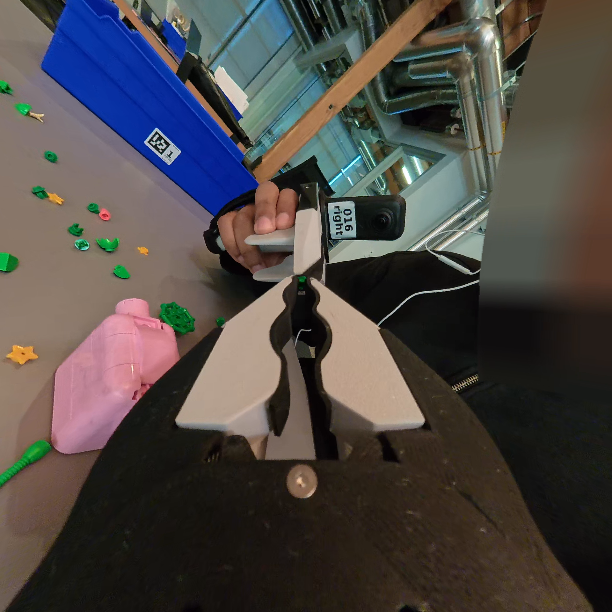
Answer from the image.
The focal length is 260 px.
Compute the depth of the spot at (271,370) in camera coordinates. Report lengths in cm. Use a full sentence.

The camera is separated from the spot at (271,370) by 8 cm.

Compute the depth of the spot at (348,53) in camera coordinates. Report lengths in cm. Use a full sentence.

The camera is separated from the spot at (348,53) by 332 cm.

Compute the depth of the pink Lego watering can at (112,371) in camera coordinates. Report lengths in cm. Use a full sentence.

The camera is separated from the pink Lego watering can at (112,371) by 11 cm.

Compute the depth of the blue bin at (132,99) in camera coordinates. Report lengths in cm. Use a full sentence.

The camera is separated from the blue bin at (132,99) by 34 cm.

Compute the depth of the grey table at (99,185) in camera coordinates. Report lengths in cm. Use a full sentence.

The camera is separated from the grey table at (99,185) by 26 cm.

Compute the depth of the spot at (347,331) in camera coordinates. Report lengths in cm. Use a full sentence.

The camera is separated from the spot at (347,331) by 9 cm.

